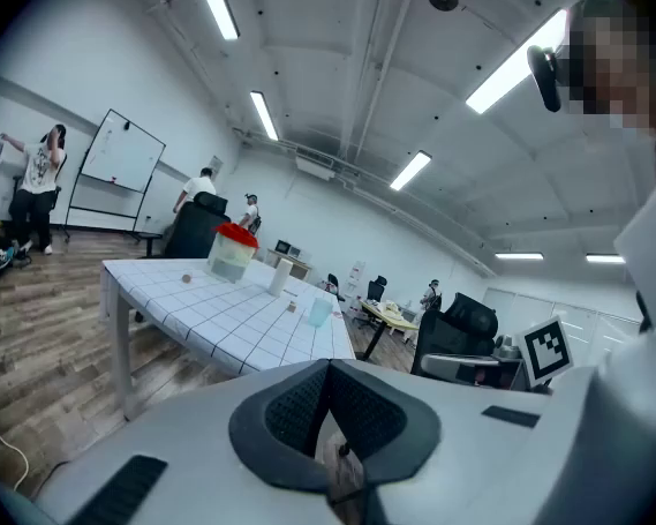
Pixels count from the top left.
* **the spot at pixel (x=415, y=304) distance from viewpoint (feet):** 14.2
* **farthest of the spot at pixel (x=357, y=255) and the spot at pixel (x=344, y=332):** spot at pixel (x=357, y=255)
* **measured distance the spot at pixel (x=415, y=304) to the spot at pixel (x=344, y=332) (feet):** 14.3
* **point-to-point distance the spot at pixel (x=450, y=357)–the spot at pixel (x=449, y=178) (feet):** 14.1
